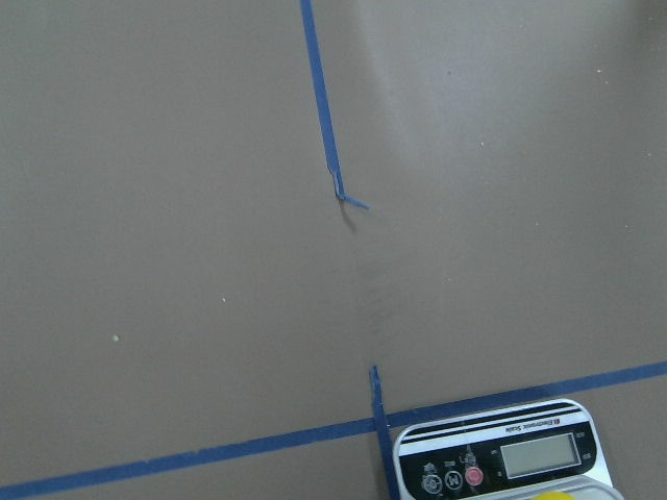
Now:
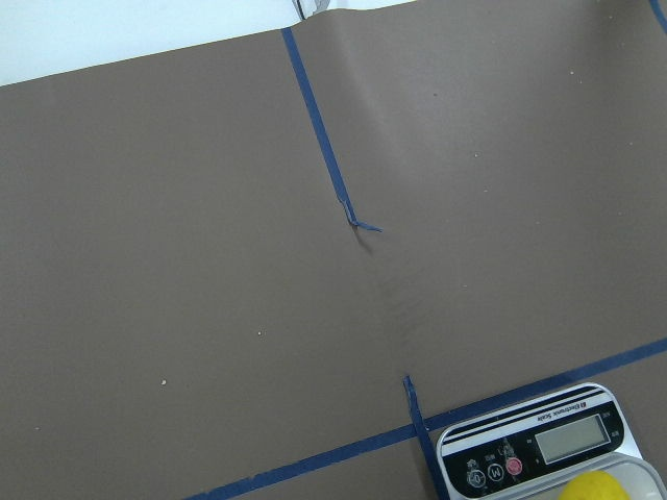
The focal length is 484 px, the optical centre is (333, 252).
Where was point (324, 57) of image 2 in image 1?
[336, 18]
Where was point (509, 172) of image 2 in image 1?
[515, 166]
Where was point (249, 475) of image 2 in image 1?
[192, 448]
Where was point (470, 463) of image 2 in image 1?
[428, 466]
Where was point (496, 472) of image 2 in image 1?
[454, 480]
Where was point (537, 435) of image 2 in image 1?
[503, 447]
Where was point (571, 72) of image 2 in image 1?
[597, 69]
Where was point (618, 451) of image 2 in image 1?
[587, 475]
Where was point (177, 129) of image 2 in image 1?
[168, 73]
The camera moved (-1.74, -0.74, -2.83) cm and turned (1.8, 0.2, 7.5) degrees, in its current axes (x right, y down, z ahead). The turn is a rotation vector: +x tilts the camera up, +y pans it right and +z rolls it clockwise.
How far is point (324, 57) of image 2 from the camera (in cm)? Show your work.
Match in image 1: (336, 18)
Lens distortion: small
Corrected for the turn = (336, 18) rotated by (-1.8, -0.2, -7.5) degrees = (305, 38)
Disparity in x = 305 − 324 = -19 px
Pixels from centre = 305 − 333 = -28 px
Depth = (focal length × move right − pixels from centre × move ahead) ÷ disparity = (484 × (-1.74) − (-28) × (-2.83)) ÷ (-19) = (-842.16 − 79.24) ÷ (-19) = -921.4 ÷ (-19) = 48.5 cm
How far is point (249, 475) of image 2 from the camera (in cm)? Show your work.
Match in image 1: (192, 448)
Lens distortion: small
Corrected for the turn = (192, 448) rotated by (-1.8, -0.2, -7.5) degrees = (216, 483)
Disparity in x = 216 − 249 = -33 px
Pixels from centre = 216 − 333 = -117 px
Depth = (focal length × move right − pixels from centre × move ahead) ÷ disparity = (484 × (-1.74) − (-117) × (-2.83)) ÷ (-33) = (-842.16 − 331.11) ÷ (-33) = -1173.27 ÷ (-33) = 35.6 cm
